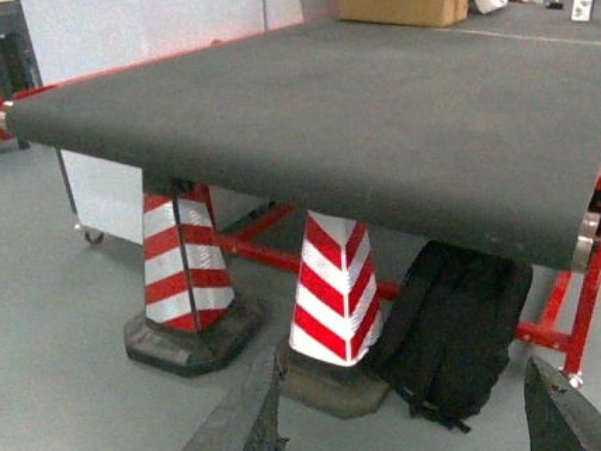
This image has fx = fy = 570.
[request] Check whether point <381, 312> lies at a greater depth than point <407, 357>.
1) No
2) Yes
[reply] 2
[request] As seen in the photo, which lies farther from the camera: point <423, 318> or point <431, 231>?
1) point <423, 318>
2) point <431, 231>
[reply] 1
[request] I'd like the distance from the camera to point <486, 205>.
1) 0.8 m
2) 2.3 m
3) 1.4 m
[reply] 1
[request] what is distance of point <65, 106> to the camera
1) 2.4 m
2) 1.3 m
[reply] 2
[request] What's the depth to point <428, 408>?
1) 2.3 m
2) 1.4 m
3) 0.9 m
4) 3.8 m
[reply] 2
